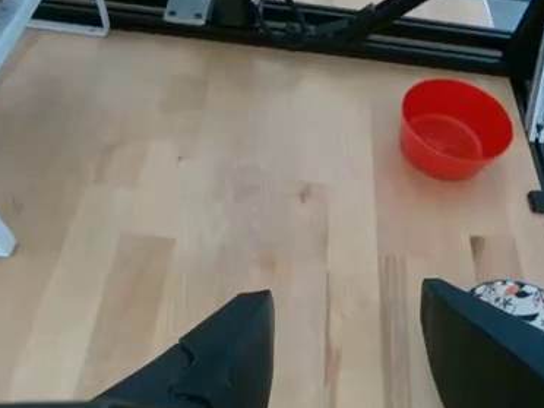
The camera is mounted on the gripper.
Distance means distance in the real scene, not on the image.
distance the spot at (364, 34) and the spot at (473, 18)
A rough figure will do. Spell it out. Eight inches.
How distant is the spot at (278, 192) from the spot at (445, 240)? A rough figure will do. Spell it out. Seven inches.
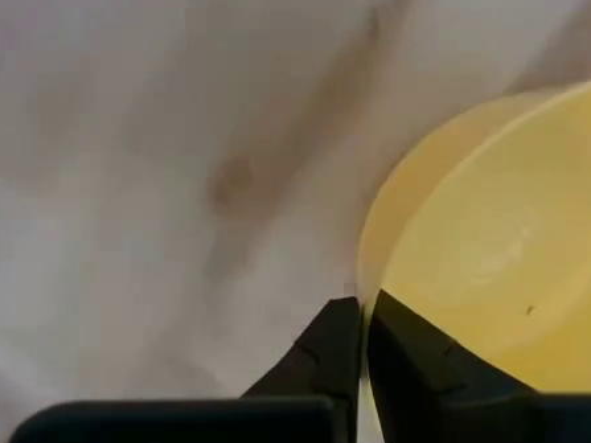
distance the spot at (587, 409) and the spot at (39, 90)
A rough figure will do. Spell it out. Five inches.
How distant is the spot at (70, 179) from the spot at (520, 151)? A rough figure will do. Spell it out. Five inches.
